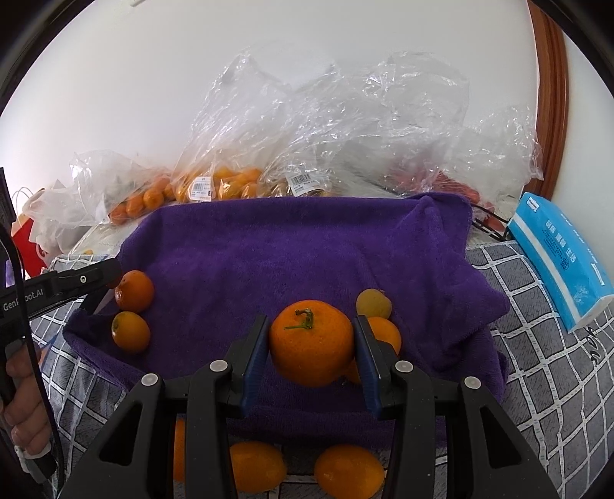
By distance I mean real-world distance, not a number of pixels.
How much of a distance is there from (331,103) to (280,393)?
0.932 ft

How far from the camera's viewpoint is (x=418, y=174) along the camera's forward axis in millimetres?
248

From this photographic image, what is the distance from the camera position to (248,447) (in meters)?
0.086

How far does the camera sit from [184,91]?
0.963 feet

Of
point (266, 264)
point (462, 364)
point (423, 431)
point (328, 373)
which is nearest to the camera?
point (423, 431)

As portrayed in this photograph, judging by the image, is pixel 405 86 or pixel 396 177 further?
pixel 396 177

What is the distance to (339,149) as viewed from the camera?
0.244m

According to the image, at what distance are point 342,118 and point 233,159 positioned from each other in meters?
0.166

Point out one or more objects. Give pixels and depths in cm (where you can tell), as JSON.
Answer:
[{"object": "blue tissue pack", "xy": [557, 261]}, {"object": "checked cloth", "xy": [537, 365]}, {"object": "purple towel", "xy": [307, 250], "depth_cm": 22.4}, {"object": "large stemmed orange", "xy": [311, 346], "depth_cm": 9.3}, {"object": "small yellowish fruit", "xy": [373, 304], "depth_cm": 14.9}]

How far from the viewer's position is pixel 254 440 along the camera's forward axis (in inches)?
3.71

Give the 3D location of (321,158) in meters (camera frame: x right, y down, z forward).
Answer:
(0.011, -0.120, 0.258)

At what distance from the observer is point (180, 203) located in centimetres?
34.6

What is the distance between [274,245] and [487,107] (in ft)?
1.444

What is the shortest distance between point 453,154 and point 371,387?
345mm

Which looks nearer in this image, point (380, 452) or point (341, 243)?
point (380, 452)

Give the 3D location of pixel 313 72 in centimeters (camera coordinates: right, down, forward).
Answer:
(0.3, -29.2, 28.1)

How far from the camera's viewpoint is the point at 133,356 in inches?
5.47

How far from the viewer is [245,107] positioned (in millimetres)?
274
